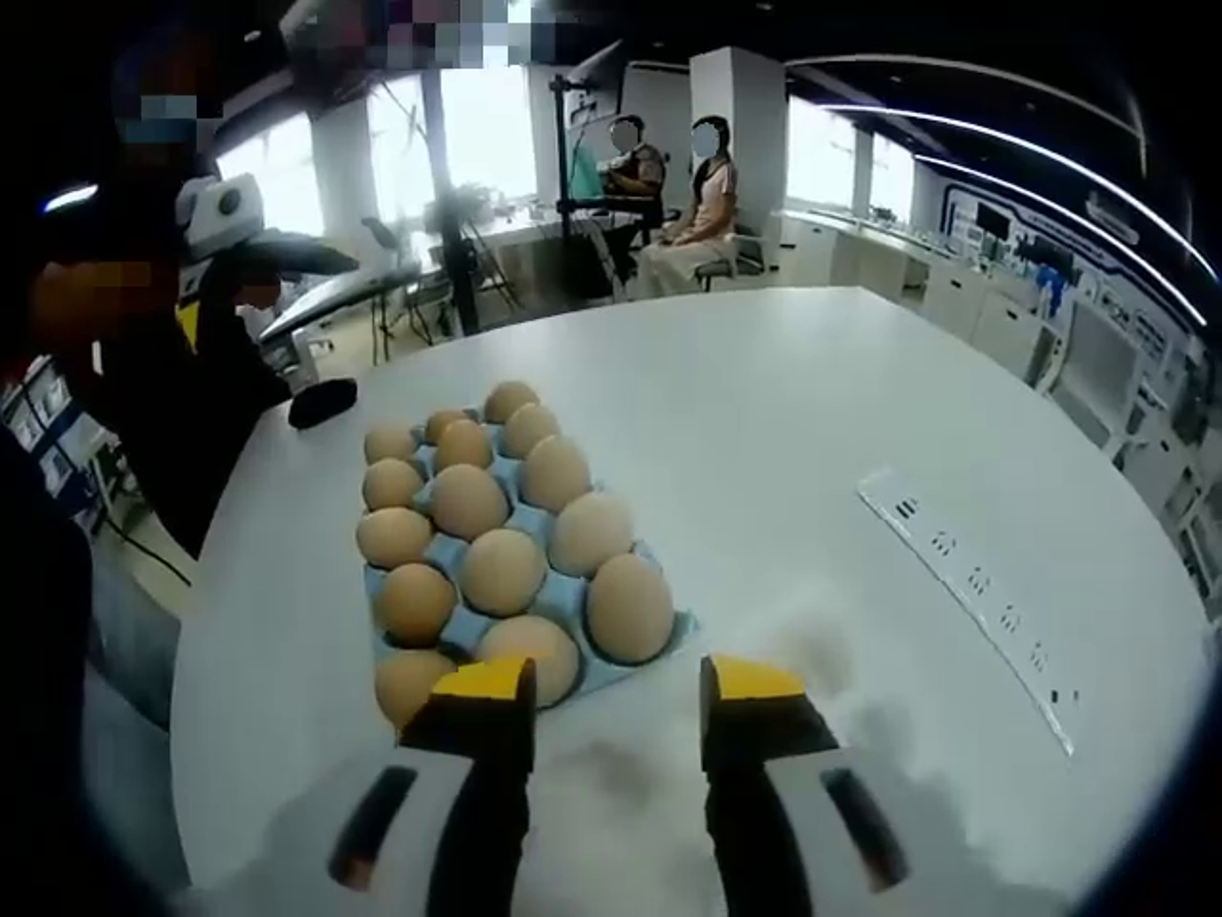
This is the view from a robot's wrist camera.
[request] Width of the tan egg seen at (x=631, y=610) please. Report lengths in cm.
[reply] 3.7 cm.
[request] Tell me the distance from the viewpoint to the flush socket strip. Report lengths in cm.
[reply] 21.7 cm.
